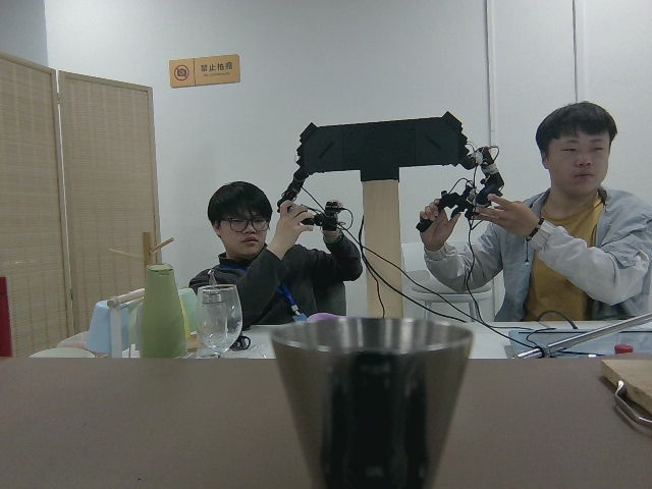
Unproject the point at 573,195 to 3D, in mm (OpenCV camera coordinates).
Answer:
(680, -144, 1306)

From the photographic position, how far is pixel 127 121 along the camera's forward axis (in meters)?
2.088

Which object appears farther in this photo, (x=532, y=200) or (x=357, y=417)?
(x=532, y=200)

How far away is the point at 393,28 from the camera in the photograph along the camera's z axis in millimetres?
2498

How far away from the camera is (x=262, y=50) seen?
8.511ft

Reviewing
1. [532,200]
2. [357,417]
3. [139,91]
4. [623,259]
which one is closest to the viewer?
[357,417]

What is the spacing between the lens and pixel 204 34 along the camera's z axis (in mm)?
2634

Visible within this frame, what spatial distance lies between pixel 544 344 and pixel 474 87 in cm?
186.0

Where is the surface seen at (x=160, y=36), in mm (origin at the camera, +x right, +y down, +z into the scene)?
(-938, -1191, 2669)

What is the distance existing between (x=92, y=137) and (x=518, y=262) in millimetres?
1727

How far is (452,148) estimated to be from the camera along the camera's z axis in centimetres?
119.4

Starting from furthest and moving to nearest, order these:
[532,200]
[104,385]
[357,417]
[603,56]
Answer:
1. [603,56]
2. [532,200]
3. [104,385]
4. [357,417]

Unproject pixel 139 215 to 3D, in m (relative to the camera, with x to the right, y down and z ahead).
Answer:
(-0.841, -0.142, 2.124)

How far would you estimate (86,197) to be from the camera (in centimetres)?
195.5

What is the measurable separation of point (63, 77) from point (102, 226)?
61.2cm

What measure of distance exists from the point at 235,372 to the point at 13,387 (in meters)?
0.279

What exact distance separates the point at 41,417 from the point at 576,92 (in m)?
2.627

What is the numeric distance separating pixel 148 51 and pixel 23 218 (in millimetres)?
1390

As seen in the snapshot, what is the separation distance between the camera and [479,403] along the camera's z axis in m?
0.479

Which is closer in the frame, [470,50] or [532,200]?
[532,200]

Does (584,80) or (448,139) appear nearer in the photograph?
(448,139)

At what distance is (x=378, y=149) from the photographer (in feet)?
4.015

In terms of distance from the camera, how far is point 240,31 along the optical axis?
8.551 ft
